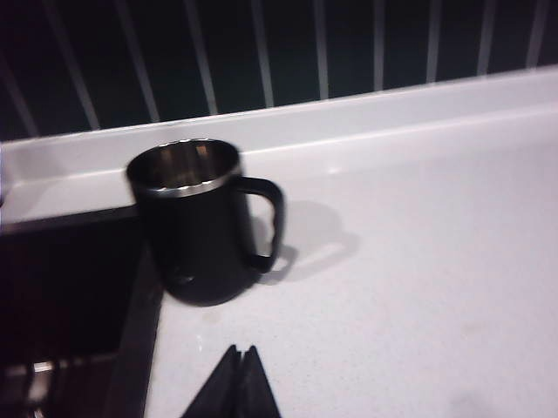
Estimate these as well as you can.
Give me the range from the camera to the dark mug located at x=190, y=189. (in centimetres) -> 25.9 cm
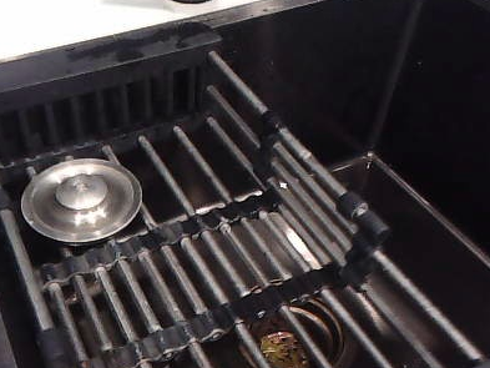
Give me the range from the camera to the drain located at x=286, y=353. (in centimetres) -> 53.8 cm
